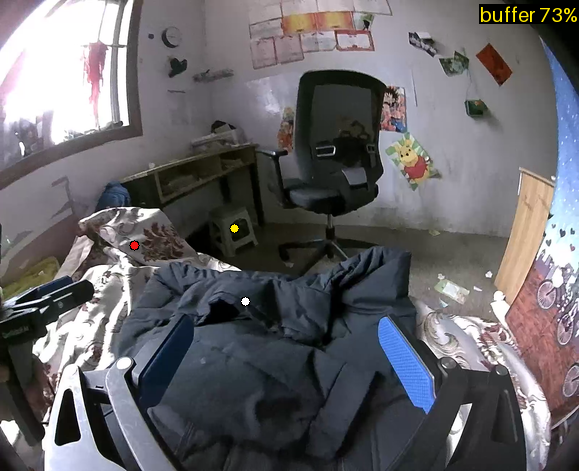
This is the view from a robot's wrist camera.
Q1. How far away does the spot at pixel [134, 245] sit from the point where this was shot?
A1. 52.4 cm.

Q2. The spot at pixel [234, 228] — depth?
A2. 148.4 cm.

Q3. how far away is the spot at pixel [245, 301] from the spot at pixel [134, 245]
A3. 46.0 cm.

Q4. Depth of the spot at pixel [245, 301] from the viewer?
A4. 27.3 cm.

